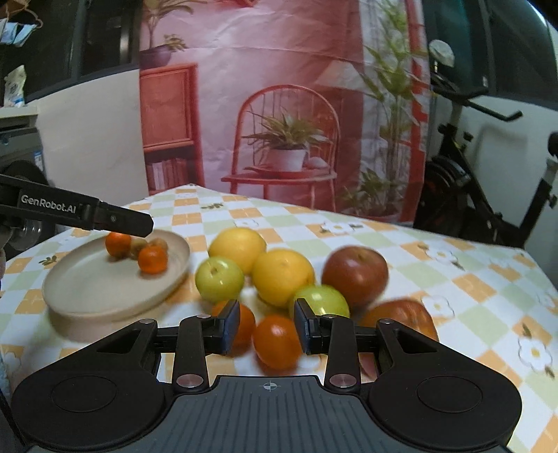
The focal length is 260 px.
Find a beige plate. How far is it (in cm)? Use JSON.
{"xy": [93, 286], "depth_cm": 26.0}
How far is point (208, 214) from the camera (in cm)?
48.9
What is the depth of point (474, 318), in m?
0.206
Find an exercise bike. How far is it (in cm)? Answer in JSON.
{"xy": [444, 211], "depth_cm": 107.3}
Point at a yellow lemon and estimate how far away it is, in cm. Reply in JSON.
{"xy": [281, 271], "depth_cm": 22.3}
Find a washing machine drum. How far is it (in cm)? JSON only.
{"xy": [43, 228], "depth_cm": 87.0}
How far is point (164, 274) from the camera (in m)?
0.288
